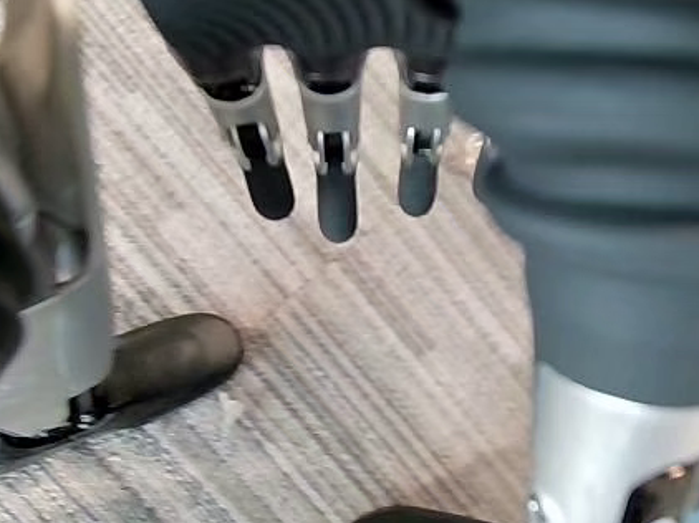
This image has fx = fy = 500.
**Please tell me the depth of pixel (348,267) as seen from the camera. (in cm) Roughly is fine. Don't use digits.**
forty-six centimetres

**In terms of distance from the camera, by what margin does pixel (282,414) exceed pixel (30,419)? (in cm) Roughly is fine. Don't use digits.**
fifteen centimetres

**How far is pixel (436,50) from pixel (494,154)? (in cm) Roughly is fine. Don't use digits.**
two centimetres

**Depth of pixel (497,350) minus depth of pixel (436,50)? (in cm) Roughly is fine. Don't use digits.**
forty-two centimetres

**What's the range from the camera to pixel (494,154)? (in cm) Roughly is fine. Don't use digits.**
six centimetres

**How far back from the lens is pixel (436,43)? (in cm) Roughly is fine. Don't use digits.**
seven centimetres

